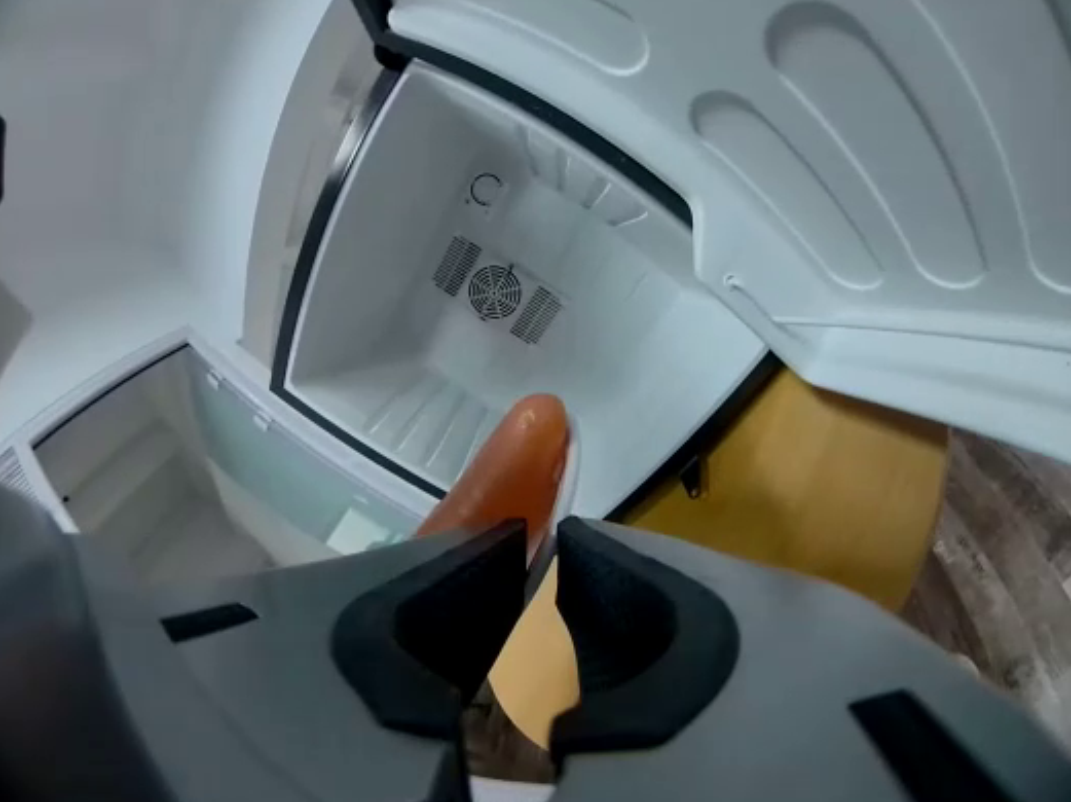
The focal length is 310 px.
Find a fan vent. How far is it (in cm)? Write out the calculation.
Pixel: (496, 288)
Edge pixels: (469, 292), (521, 292)
Size in the image = 521 - 469 = 52 px
Actual size ~ 8.0 cm
Depth = focal length * actual size / size in the image = 310 * 8.0 / 52 = 47.7 cm
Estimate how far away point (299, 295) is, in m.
0.264
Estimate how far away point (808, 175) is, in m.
0.107
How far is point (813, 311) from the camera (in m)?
0.162
